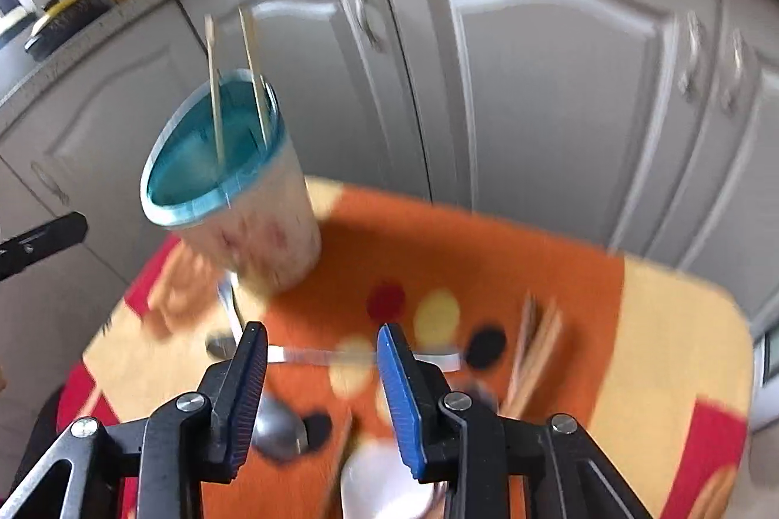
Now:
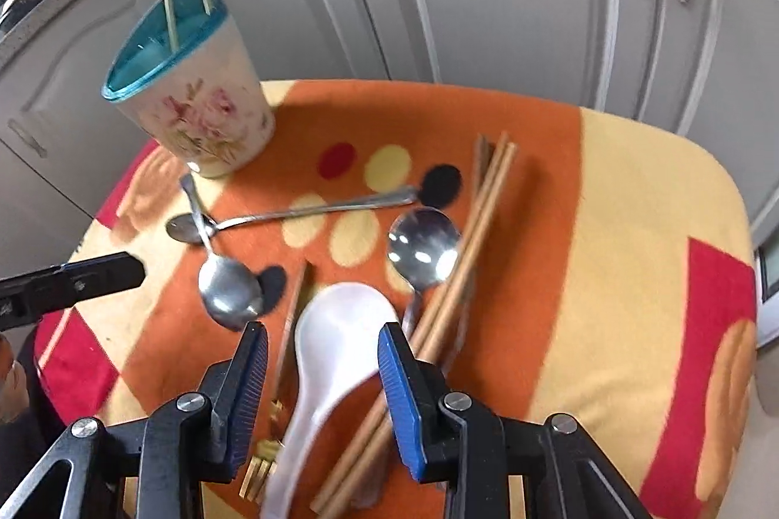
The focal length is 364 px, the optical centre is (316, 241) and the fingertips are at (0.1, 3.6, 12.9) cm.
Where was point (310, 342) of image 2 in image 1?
[353, 488]
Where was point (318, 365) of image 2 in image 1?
[360, 510]
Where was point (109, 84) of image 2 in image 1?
[150, 186]
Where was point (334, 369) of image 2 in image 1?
[375, 513]
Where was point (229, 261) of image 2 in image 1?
[273, 396]
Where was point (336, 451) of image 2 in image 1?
out of view
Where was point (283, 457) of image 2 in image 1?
out of view
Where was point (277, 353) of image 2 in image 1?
[320, 492]
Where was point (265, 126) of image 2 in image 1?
[312, 245]
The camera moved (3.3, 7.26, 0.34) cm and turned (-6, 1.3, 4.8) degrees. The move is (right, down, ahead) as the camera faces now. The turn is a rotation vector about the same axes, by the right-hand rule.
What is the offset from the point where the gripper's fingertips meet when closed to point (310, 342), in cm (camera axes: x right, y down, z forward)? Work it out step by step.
Match in image 1: (353, 488)
Lens distortion: too large to triangulate
Depth by eye ≈ 19.1 cm
Right of the camera ≈ -0.3 cm
Down from the camera ≈ 5.5 cm
Offset = (right, down, depth) − fingertips = (-0.3, 5.5, 19.1) − (0.1, 3.6, 12.9) = (-0.4, 1.9, 6.2) cm
Between the fingers? no
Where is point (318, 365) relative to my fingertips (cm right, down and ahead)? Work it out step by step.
Match in image 1: (360, 510)
Lens distortion: too large to triangulate
Depth by eye ≈ 18.1 cm
Right of the camera ≈ 0.1 cm
Down from the camera ≈ 6.5 cm
Offset = (right, down, depth) − fingertips = (0.1, 6.5, 18.1) − (0.1, 3.6, 12.9) = (0.0, 2.9, 5.2) cm
Between the fingers? no
